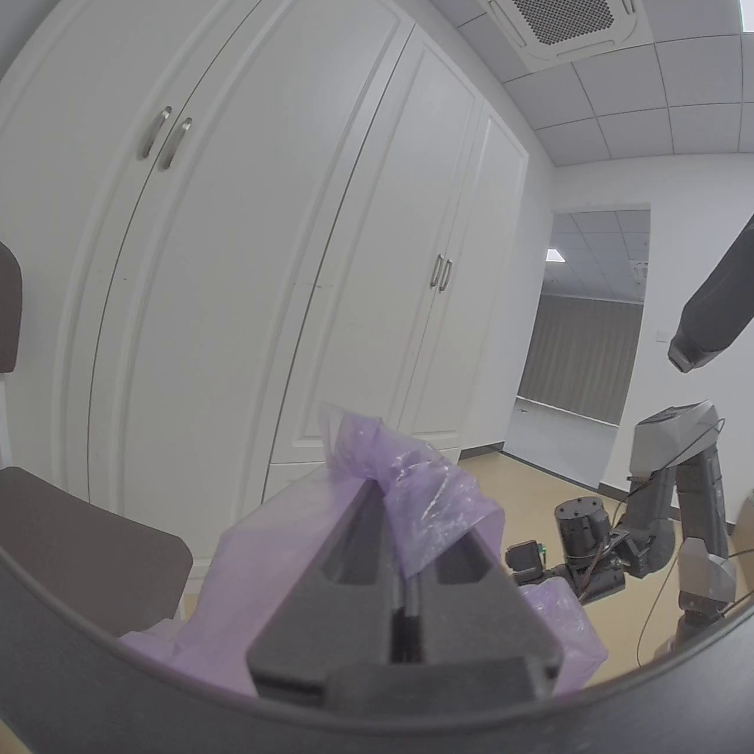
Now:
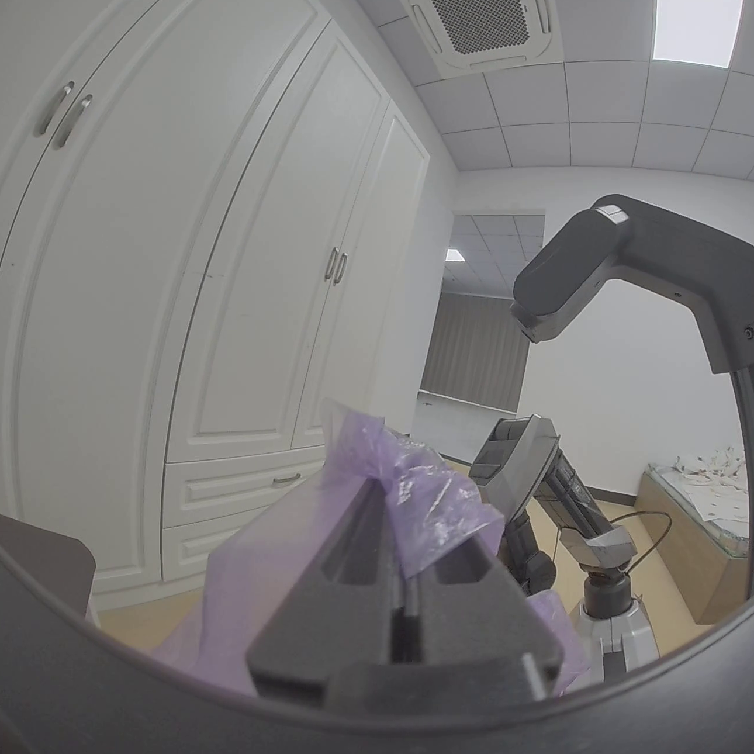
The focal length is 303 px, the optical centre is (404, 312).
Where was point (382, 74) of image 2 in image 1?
[468, 74]
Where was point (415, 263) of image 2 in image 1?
[518, 266]
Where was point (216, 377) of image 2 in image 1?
[324, 383]
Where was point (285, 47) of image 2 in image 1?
[375, 56]
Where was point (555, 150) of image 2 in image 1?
[656, 138]
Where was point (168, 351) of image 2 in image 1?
[279, 358]
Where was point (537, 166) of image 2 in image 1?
[638, 157]
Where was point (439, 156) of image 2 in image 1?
[534, 153]
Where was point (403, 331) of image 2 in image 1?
[502, 336]
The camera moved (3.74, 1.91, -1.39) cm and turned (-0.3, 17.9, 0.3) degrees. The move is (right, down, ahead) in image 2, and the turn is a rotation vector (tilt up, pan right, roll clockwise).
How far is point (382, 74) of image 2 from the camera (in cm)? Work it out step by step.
Same point in image 1: (468, 74)
Lens distortion: too large to triangulate
Depth by eye ~ 181.6 cm
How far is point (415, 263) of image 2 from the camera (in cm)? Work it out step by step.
Same point in image 1: (518, 266)
Lens distortion: small
Without the rotation = (518, 266) rotated by (0.3, -17.9, -0.3) degrees = (418, 267)
Parallax in y = 267 - 263 = 4 px, too small to triangulate
Depth by eye ~ 261.7 cm
